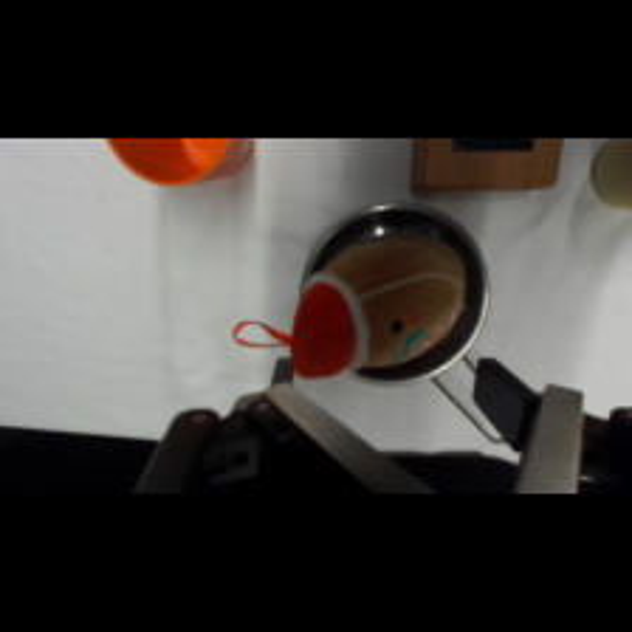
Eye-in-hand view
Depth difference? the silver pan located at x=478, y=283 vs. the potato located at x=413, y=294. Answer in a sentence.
Depth difference is 1.4 inches.
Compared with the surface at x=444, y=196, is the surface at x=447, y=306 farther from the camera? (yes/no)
no
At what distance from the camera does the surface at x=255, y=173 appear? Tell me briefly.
10.8 inches from the camera.
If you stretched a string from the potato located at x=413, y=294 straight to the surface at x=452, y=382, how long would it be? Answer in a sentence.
That's roughly 5.6 inches.
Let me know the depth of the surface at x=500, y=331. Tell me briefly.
Around 11.6 inches.
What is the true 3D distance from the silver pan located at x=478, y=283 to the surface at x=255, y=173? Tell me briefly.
About 7.5 inches.
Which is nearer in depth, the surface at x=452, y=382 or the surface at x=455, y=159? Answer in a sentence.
The surface at x=455, y=159 is closest.
